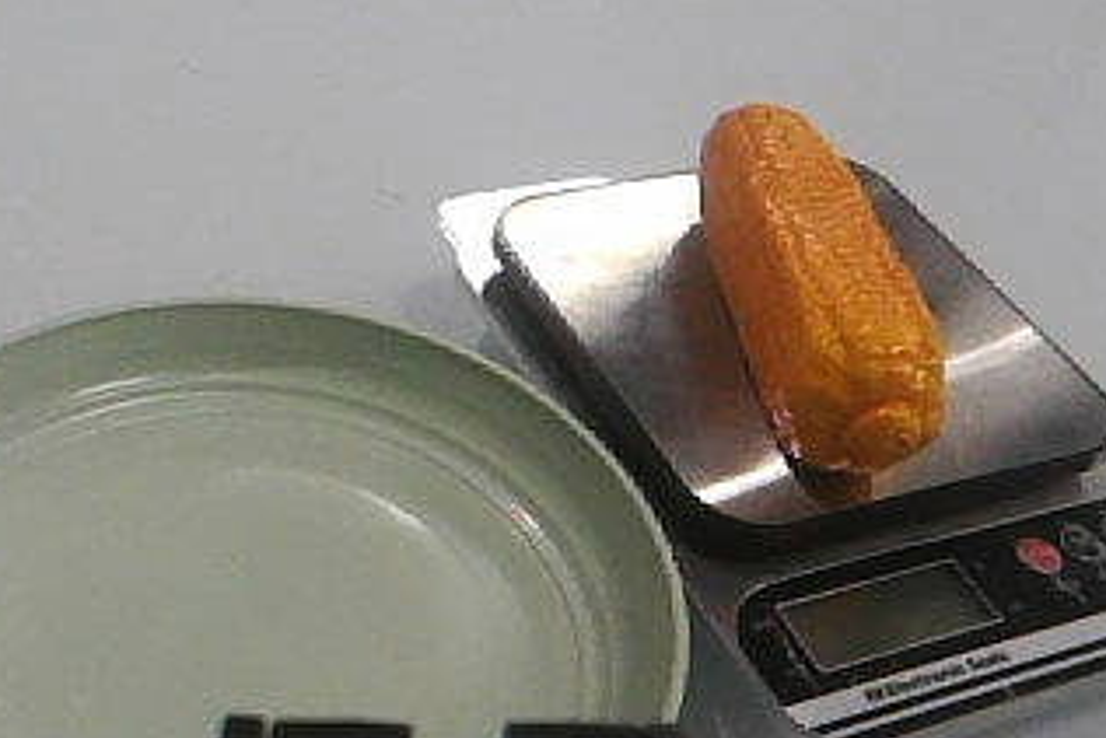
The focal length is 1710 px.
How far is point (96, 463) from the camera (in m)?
0.435
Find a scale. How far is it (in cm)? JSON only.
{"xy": [932, 599], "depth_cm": 42.1}
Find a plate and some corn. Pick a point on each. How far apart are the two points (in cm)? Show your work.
Plate: at (155, 522), depth ≈ 42.6 cm
Corn: at (841, 337), depth ≈ 40.8 cm
Difference across the image ≈ 17.2 cm
Depth difference = 42.6 - 40.8 = 1.8 cm
Total distance = √(difference across the image² + depth difference²) = √(17.2² + 1.8²) = 17.3 cm
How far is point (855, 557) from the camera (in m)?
0.428
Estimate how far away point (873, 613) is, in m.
0.415
